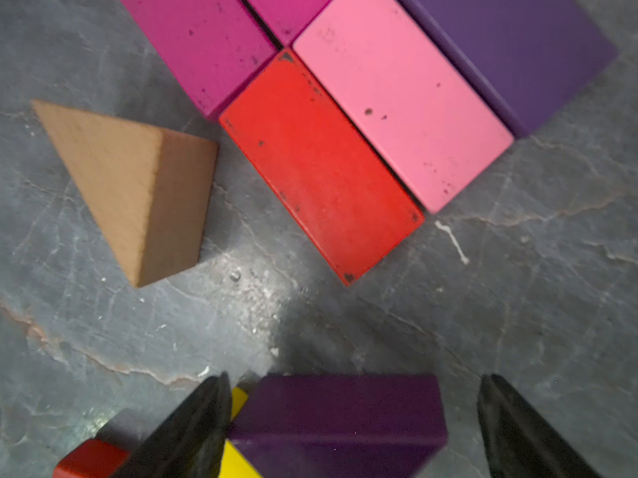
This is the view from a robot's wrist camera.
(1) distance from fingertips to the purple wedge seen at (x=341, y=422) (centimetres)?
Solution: 0.8 cm
